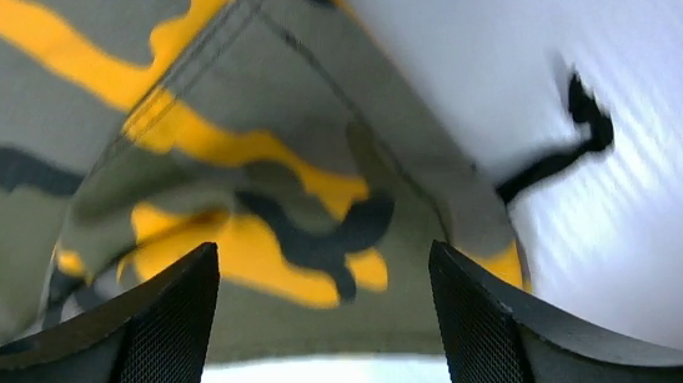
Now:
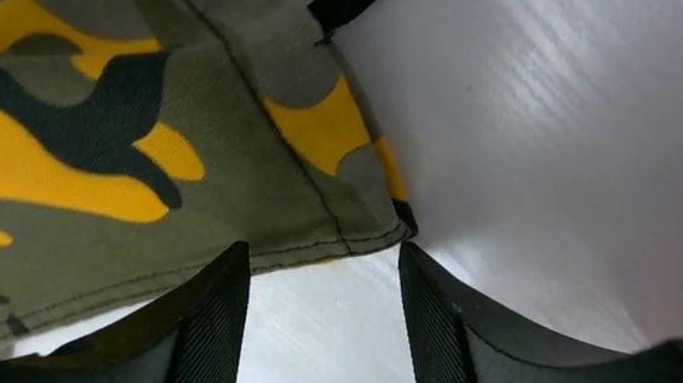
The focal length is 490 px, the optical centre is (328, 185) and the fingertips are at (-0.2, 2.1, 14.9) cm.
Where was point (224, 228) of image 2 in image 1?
[379, 320]
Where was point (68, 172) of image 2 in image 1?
[285, 265]
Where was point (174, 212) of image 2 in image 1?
[345, 304]
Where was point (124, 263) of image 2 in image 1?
[290, 328]
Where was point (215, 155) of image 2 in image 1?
[396, 273]
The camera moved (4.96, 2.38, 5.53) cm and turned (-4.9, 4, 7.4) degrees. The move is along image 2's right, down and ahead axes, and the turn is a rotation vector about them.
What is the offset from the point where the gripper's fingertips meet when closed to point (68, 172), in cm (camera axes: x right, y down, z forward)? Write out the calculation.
Match in image 1: (285, 265)
Lens distortion: small
Corrected for the turn = (285, 265) rotated by (4.9, -4, -7.4) degrees = (259, 230)
Parallax in x = 259 - 68 = 191 px
Pixels from centre = 259 - 328 = -69 px
Depth = (focal length * move right - pixels from centre * move ahead) / parallax = (490 * 4.96 - (-69) * 5.53) / 191 = (2430.4 - (-381.57)) / 191 = 2811.97 / 191 = 14.7 cm
Right of the camera = (x - centre x) * depth / focal length = (68 - 328) * 14.7 / 490 = -7.8 cm
Down from the camera = (y - centre y) * depth / focal length = (172 - 185) * 14.7 / 490 = -0.4 cm
From the fingertips = (right, down, depth) - fingertips = (-7.8, -0.4, 14.7) - (-0.2, 2.1, 14.9) = (-7.6, -2.5, -0.2) cm
Between the fingers? no
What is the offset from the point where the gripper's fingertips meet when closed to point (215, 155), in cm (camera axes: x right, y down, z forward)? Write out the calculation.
Match in image 1: (396, 273)
Lens distortion: small
Corrected for the turn = (396, 273) rotated by (4.9, -4, -7.4) degrees = (369, 223)
Parallax in x = 369 - 215 = 154 px
Pixels from centre = 369 - 328 = 41 px
Depth = (focal length * move right - pixels from centre * move ahead) / parallax = (490 * 4.96 - 41 * 5.53) / 154 = (2430.4 - 226.73) / 154 = 2203.67 / 154 = 14.3 cm
Right of the camera = (x - centre x) * depth / focal length = (215 - 328) * 14.3 / 490 = -3.3 cm
Down from the camera = (y - centre y) * depth / focal length = (155 - 185) * 14.3 / 490 = -0.9 cm
From the fingertips = (right, down, depth) - fingertips = (-3.3, -0.9, 14.3) - (-0.2, 2.1, 14.9) = (-3.1, -3.0, -0.6) cm
Between the fingers? no
